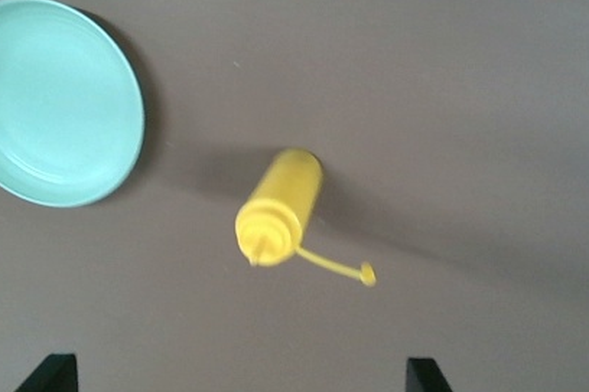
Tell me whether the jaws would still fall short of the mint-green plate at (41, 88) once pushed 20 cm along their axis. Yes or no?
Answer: yes
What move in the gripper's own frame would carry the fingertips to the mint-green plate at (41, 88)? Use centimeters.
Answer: 21.7 cm left, 9.1 cm up, 38.3 cm forward
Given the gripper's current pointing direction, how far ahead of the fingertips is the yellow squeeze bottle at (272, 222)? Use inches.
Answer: 8.5 in
